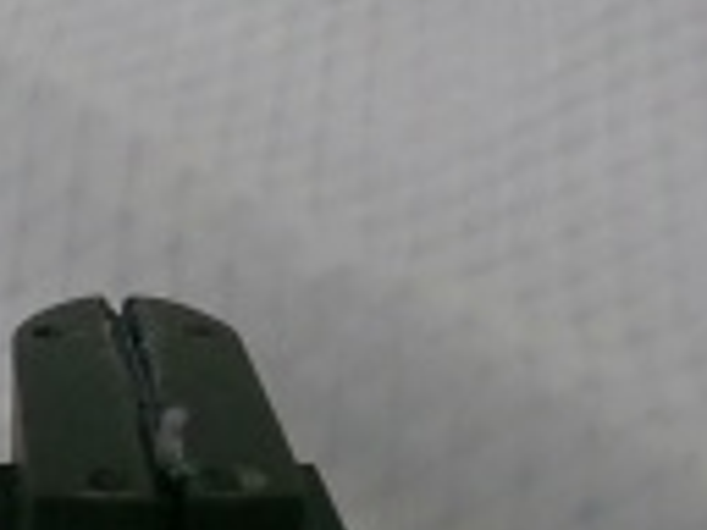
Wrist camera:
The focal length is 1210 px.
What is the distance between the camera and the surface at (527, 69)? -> ~17.5 cm
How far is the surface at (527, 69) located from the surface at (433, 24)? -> ~1.4 cm
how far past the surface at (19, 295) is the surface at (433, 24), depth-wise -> ~3.6 cm
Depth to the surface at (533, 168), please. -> ~16.5 cm
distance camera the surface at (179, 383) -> ~9.2 cm
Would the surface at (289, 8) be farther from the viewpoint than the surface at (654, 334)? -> yep
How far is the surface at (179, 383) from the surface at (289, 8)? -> ~9.7 cm
